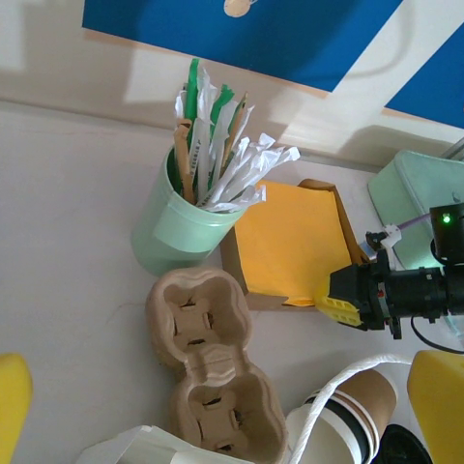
Q1. How far are the tips of the gripper jaws from the cup @ (367, 410)? (Unit: millimetres)
A1. The separation between the fingertips and the cup @ (367, 410) measures 390 mm.

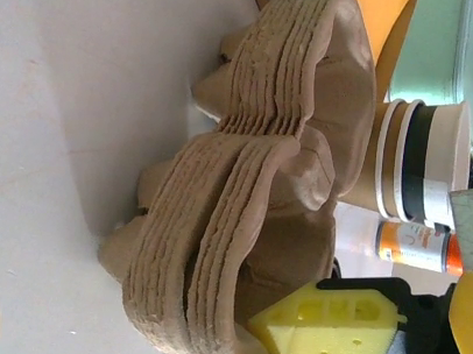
Q2. How far are the tips of the gripper jaws from the takeout coffee @ (415, 160)? (Unit: millimetres)
A2. The separation between the fingertips and the takeout coffee @ (415, 160) measures 233 mm.

